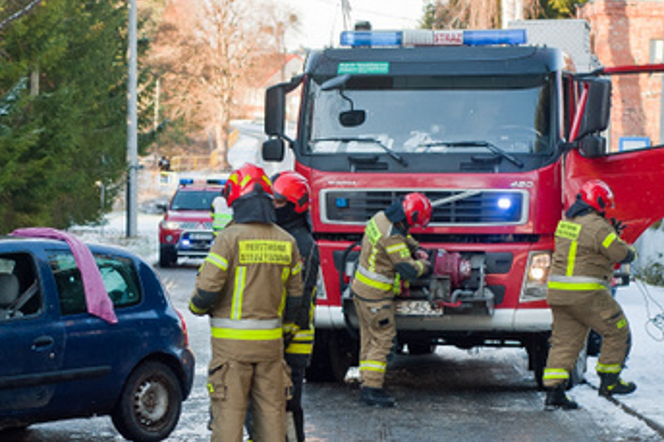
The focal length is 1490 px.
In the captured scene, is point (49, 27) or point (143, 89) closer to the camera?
point (49, 27)

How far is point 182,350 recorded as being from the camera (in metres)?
10.8

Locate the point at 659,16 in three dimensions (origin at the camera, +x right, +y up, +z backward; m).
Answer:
(10.36, 6.50, -49.00)

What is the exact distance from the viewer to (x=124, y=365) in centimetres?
1035

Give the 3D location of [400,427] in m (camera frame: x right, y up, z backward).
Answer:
(0.53, -1.61, -11.63)

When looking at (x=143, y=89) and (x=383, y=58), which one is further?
(x=143, y=89)

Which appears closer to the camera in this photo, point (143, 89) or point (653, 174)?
point (653, 174)

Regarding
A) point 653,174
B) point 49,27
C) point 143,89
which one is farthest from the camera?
point 143,89

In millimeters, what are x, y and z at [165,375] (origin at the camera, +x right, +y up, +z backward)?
(-1212, -1123, -10729)

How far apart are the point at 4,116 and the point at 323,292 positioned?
1299 cm

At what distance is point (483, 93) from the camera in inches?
551

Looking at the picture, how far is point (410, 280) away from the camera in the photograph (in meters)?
12.9

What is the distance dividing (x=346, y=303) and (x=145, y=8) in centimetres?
4712

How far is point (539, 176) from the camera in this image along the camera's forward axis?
13.5 metres

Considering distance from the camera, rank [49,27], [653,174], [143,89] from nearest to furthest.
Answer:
[653,174], [49,27], [143,89]

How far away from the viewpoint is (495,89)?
14.0 metres

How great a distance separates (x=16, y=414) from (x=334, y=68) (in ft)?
18.4

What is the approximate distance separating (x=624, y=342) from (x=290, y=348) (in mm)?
5328

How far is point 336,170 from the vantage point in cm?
1377

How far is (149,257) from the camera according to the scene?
35.1m

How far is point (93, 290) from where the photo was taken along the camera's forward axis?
10.2m

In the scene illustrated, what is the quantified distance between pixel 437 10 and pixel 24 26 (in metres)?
13.5

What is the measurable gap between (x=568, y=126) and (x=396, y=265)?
2.33 metres
